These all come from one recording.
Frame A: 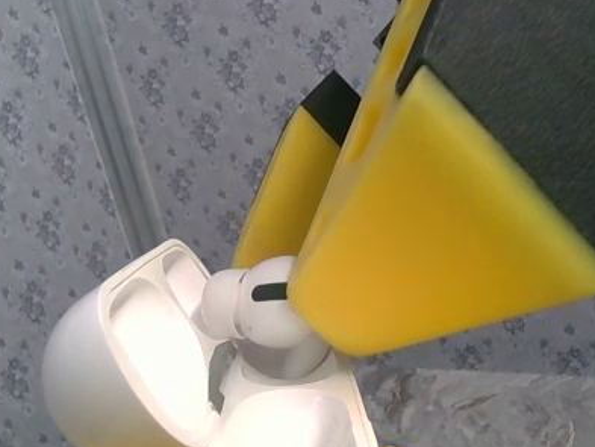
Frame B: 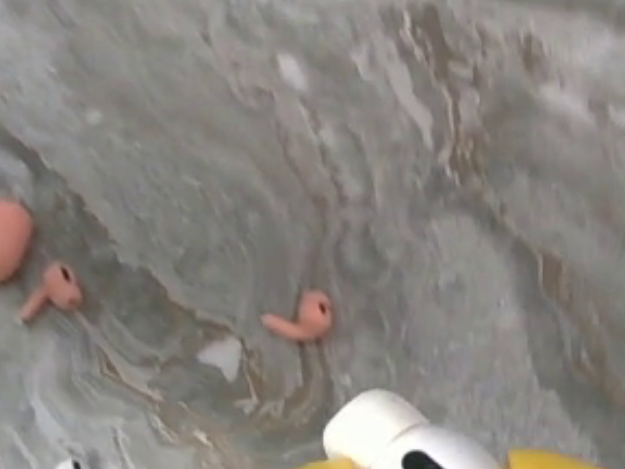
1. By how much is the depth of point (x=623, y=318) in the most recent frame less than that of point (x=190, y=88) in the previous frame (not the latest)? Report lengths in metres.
0.389 meters
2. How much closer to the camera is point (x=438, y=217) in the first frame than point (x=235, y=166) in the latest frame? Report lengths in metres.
0.385 meters
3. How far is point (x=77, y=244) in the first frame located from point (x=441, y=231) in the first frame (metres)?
0.726 meters
